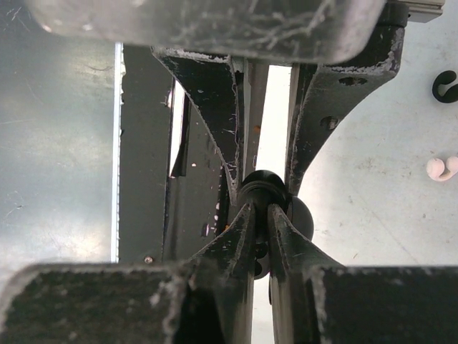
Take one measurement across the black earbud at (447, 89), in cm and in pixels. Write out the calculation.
Actual span: about 2.6 cm
Opposite edges: (437, 75), (456, 100)
Span in pixels = sqrt((456 - 437)^2 + (100 - 75)^2) = 31 px
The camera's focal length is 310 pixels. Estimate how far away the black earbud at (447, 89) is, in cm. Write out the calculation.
Distance from the camera = focal length * actual span / span in pixels = 310 * 2.6 / 31 = 26.0 cm
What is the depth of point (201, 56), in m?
0.080
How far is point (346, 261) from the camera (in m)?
0.079
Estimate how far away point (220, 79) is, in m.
0.093
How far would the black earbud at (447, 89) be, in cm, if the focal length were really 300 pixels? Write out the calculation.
Distance from the camera = focal length * actual span / span in pixels = 300 * 2.6 / 31 = 25.2 cm
